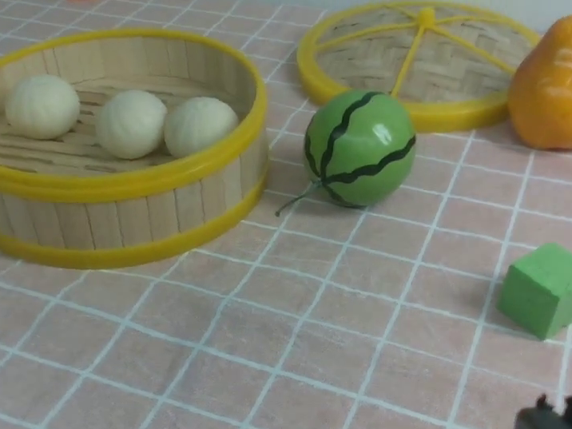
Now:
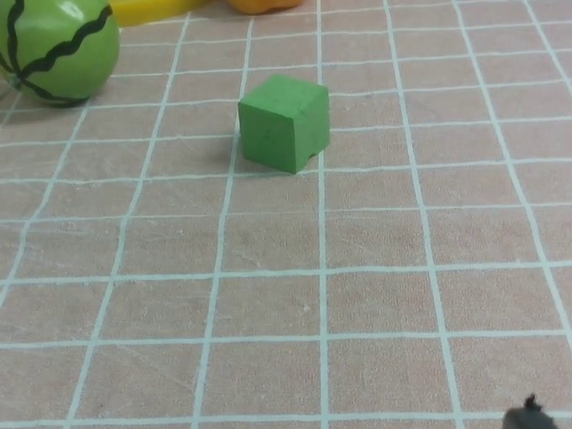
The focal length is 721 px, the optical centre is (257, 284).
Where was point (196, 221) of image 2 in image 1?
[441, 364]
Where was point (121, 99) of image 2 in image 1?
[397, 211]
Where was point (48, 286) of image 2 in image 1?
[305, 387]
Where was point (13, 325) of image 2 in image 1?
[273, 414]
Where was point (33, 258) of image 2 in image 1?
[298, 355]
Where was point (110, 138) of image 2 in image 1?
[380, 251]
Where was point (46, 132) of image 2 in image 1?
[327, 228]
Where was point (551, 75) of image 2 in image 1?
out of view
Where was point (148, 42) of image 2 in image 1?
[432, 155]
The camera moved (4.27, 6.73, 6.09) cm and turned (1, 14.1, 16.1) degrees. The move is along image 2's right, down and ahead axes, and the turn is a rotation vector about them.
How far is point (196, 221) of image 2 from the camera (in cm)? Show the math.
Match in image 1: (441, 364)
Lens distortion: small
Corrected for the turn = (441, 364) rotated by (-1, -14.1, -16.1) degrees = (278, 346)
Parallax in y = 346 - 221 = 125 px
Pixels from centre = 346 - 284 = 62 px
Depth = (focal length * move down - pixels from centre * move ahead) / parallax = (721 * 6.73 - 62 * 6.09) / 125 = (4852.33 - 377.58) / 125 = 4474.75 / 125 = 35.8 cm
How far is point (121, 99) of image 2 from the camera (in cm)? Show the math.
Match in image 1: (397, 211)
Lens distortion: small
Corrected for the turn = (397, 211) rotated by (-1, -14.1, -16.1) degrees = (197, 214)
Parallax in y = 214 - 99 = 115 px
Pixels from centre = 214 - 284 = -70 px
Depth = (focal length * move down - pixels from centre * move ahead) / parallax = (721 * 6.73 - (-70) * 6.09) / 115 = (4852.33 - (-426.3)) / 115 = 5278.63 / 115 = 45.9 cm
